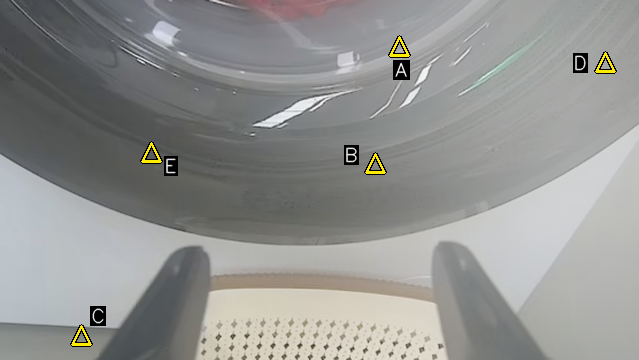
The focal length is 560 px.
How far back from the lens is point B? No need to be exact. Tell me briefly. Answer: The scene depth at point B is 37 cm.
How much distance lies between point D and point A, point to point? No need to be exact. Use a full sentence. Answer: Going straight from point D to point A covers 12 cm.
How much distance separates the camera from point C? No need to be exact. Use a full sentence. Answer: The estimated depth of point C from the camera is 56 cm.
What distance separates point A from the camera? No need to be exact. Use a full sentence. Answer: Point A has a depth from the camera of 38 cm.
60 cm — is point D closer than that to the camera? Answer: Yes
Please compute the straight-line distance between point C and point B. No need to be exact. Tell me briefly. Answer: Point C and point B are 38 cm apart.
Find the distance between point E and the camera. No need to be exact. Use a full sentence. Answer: The z-distance from the camera to point E is 36 cm.
